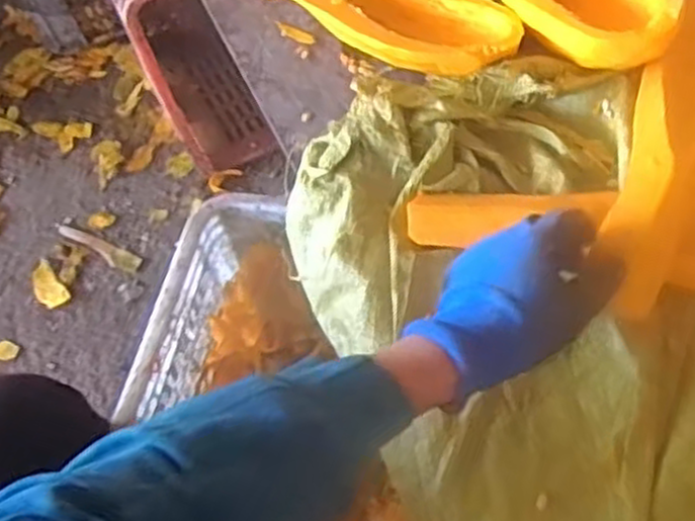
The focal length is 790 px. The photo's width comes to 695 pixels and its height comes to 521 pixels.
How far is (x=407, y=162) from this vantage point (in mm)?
662

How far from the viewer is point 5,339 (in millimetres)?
1093

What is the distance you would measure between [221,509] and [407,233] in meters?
0.306

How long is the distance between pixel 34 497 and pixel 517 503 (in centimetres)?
30.4

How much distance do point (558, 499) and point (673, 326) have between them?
0.154 metres

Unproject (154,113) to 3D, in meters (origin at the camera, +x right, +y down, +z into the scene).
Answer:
(-0.305, -0.240, 1.280)

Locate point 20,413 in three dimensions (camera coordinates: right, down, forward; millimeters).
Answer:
(-195, 89, 518)

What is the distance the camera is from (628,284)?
0.564m

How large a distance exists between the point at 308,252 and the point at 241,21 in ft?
0.954

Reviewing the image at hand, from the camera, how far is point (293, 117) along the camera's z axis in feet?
2.455

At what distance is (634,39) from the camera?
24.51 inches

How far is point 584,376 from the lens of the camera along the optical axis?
0.566 m

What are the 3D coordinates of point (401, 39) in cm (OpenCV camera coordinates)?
(4.9, -20.0, 68.8)

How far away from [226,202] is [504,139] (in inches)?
11.20

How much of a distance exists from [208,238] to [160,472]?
1.385 ft

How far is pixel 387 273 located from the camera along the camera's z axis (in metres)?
0.634

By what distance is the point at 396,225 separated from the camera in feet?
2.138

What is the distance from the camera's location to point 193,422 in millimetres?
413
